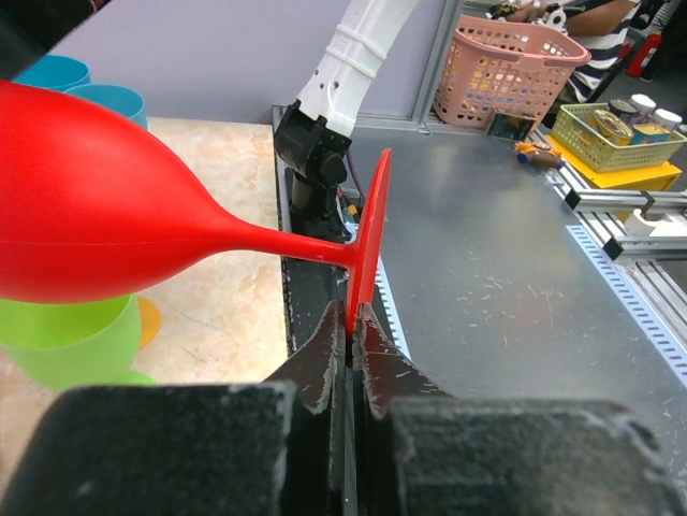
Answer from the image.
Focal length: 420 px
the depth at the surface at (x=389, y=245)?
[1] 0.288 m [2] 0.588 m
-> 2
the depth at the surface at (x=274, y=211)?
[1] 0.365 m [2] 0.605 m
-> 2
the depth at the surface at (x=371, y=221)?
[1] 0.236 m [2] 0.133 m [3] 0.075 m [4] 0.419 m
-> 2
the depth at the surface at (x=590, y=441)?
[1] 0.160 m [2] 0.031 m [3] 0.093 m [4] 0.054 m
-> 2
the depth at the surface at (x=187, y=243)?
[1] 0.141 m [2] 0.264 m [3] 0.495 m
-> 1
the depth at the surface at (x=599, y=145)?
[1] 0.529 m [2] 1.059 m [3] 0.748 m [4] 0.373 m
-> 2
